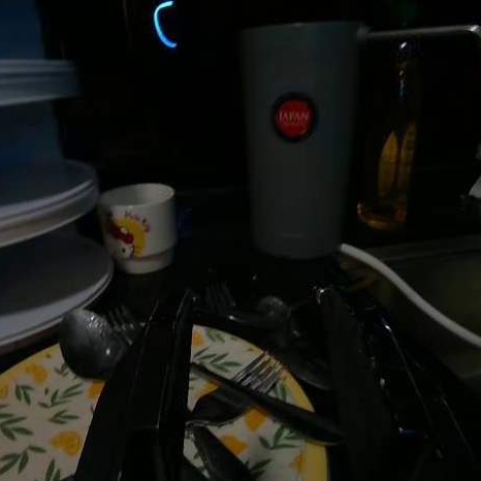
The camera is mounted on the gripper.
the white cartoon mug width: 73 mm.
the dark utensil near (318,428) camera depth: 230 mm.
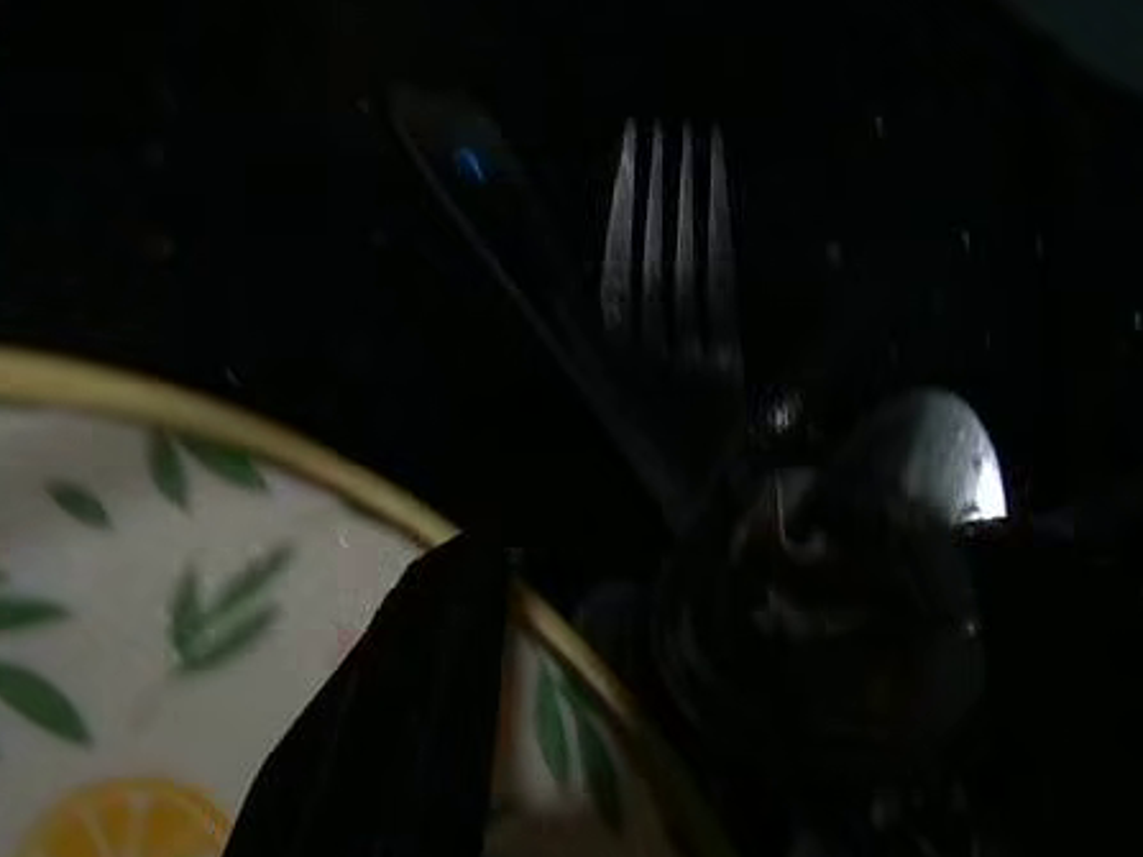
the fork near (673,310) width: 22 mm.
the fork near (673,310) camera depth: 166 mm.
